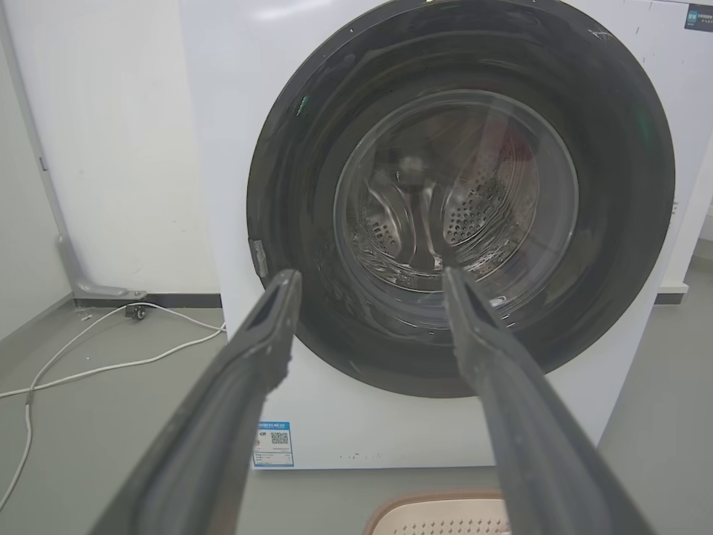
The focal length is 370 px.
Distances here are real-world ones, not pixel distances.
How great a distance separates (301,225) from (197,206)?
744mm

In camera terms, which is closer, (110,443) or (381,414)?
(381,414)

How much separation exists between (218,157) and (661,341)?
4.048 feet

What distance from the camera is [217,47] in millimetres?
378

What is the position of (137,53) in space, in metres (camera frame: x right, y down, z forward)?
(-0.544, -0.529, 0.900)

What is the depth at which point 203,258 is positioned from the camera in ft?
3.766

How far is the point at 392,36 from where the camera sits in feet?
1.107

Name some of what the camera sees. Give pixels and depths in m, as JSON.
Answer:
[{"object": "door", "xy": [460, 196], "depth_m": 0.486}]

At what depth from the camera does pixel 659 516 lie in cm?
56.3

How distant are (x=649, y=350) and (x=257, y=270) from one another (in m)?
1.090

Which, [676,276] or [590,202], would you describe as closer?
[590,202]

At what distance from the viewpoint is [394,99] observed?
0.384m

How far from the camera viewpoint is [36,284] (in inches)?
41.03

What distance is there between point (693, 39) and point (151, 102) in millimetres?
1094

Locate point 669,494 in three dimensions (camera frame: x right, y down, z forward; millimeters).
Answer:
(561, 410, 605)

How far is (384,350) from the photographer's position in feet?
1.642

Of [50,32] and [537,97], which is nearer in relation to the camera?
[537,97]

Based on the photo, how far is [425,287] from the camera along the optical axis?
0.545m
